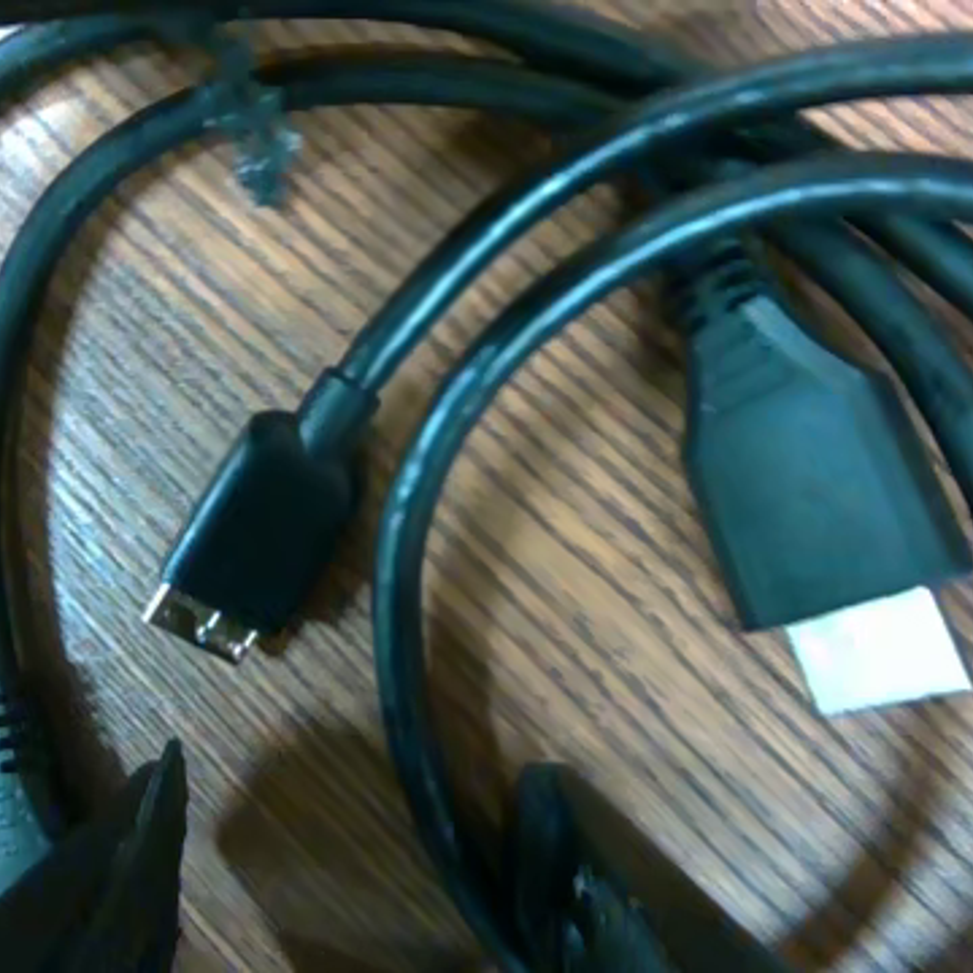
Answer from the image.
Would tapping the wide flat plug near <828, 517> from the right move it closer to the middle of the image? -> Yes
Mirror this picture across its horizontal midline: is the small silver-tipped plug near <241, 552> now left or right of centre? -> Left
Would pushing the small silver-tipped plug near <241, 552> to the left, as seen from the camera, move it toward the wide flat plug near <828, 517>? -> No
